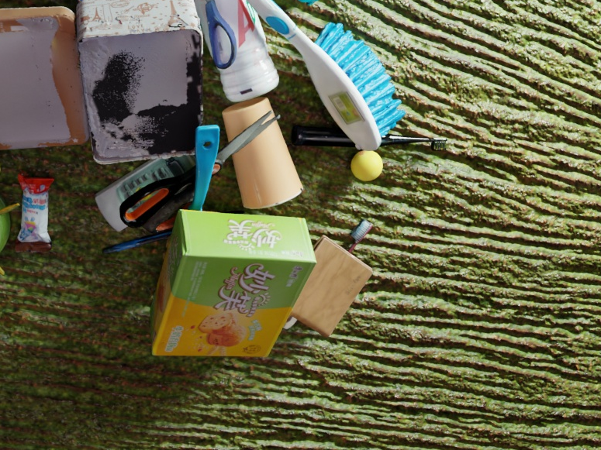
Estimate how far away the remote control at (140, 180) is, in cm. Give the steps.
Edges: (103, 217), (195, 160)
True size across the view ≈ 13.4 cm
Apparent size = √((195 - 103)² + (217 - 160)²) = 108 px
Focal length ≈ 710 px
Depth = focal length · true size / apparent size = 710 · 13.4 / 108 = 88.1 cm
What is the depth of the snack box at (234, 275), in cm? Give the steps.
Edges: (157, 283), (305, 283)
True size across the view ≈ 18.1 cm
Apparent size = 305 - 157 = 148 px
Depth = focal length · true size / apparent size = 710 · 18.1 / 148 = 86.8 cm
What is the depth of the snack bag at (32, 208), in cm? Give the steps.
Edges: (35, 177), (33, 252)
True size across the view ≈ 9.1 cm
Apparent size = √((35 - 33)² + (252 - 177)²) = 75 px
Depth = focal length · true size / apparent size = 710 · 9.1 / 75 = 86.1 cm
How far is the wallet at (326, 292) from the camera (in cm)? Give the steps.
Edges: (349, 251), (301, 323)
True size across the view ≈ 11.5 cm
Apparent size = √((349 - 301)² + (323 - 251)²) = 87 px
Depth = focal length · true size / apparent size = 710 · 11.5 / 87 = 93.9 cm
